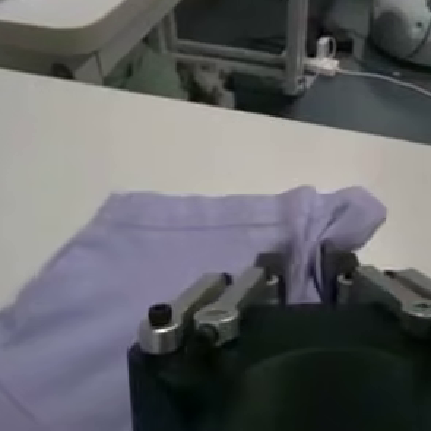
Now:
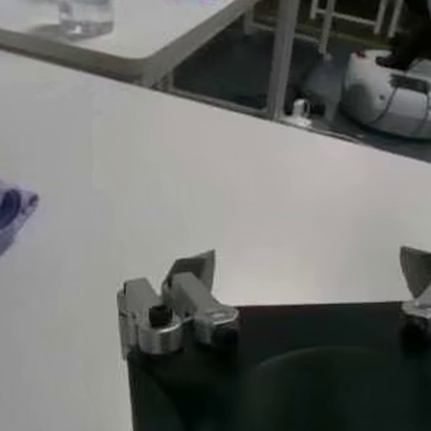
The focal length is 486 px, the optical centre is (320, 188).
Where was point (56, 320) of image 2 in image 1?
out of view
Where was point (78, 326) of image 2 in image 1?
out of view
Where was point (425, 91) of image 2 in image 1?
out of view
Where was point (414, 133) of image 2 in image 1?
out of view
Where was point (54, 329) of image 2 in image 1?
out of view
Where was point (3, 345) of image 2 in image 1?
out of view
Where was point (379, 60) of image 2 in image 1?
out of view
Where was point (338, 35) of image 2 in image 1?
out of view
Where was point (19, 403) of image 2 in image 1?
out of view
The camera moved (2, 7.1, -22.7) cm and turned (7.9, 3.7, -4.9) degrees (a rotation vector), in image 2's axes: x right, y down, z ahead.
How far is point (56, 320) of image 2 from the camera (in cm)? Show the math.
In image 1: out of view, so can't triangulate
Depth ≈ 29.6 cm
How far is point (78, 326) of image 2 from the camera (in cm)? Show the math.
In image 1: out of view, so can't triangulate
Depth ≈ 29.5 cm
